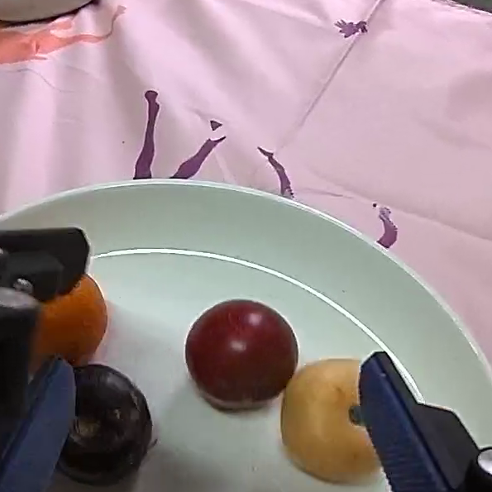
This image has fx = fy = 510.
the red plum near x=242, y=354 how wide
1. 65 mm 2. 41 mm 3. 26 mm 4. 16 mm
2
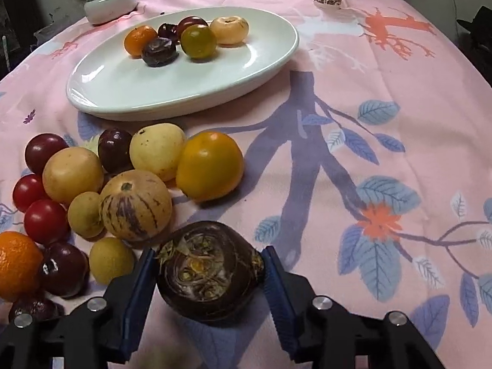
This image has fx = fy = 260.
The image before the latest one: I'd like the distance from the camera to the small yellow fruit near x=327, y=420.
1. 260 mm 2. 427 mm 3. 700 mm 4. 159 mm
4
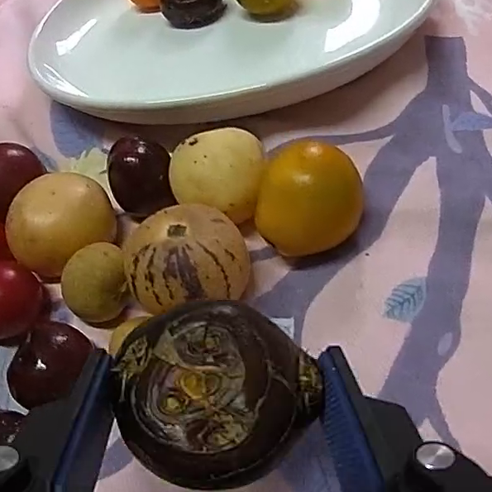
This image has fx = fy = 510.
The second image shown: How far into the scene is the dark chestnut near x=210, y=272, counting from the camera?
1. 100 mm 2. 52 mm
1
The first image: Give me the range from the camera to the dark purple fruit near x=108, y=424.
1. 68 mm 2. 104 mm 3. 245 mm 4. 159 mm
4
